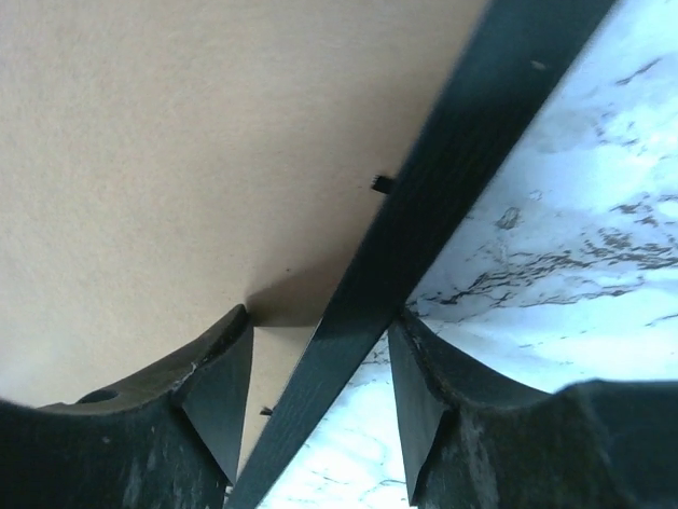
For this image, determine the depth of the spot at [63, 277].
20.0 centimetres
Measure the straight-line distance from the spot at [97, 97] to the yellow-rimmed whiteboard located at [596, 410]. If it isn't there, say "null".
null
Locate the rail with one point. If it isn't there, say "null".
[470, 136]
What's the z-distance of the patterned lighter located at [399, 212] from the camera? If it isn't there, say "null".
null
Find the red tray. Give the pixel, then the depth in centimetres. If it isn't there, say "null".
null
